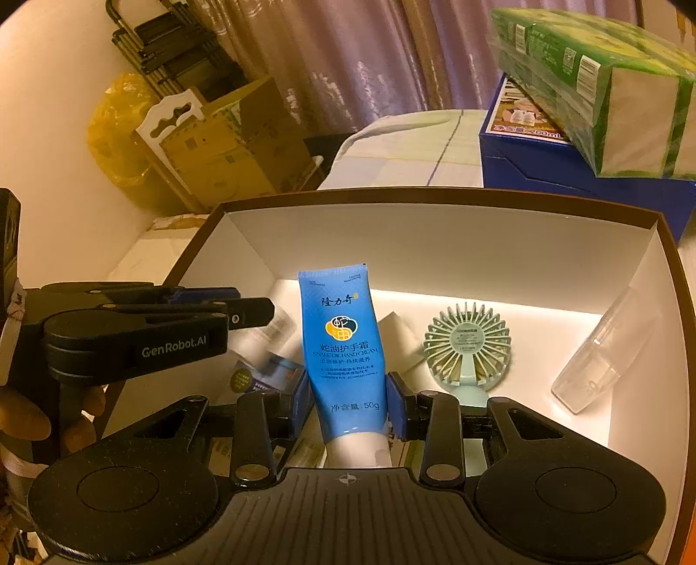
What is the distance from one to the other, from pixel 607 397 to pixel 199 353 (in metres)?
0.265

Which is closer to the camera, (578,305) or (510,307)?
(578,305)

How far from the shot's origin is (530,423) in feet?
0.237

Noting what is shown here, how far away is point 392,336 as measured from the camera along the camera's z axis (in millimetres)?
245

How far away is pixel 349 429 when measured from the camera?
12.4cm

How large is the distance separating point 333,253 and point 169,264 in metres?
1.008

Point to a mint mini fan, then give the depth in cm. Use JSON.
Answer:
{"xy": [468, 348], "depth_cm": 20.9}

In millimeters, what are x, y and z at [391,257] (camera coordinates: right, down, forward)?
(35, -33, 254)

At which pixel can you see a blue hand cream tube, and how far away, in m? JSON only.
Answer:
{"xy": [346, 348], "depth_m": 0.154}

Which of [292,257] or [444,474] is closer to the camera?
[444,474]

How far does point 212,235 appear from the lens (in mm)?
269

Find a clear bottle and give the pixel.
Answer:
(609, 357)

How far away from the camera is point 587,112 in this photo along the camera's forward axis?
0.152 m

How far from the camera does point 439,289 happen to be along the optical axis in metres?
0.268

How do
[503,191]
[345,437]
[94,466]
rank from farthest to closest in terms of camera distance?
[503,191]
[345,437]
[94,466]

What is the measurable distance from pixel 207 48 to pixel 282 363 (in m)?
1.791

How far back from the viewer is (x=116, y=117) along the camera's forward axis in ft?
2.850

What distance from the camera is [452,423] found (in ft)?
0.248

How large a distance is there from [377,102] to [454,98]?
0.372 m

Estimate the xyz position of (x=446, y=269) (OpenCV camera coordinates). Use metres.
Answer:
(0.076, -0.022, 0.242)

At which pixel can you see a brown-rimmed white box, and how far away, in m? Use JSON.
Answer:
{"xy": [435, 226], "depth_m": 0.208}
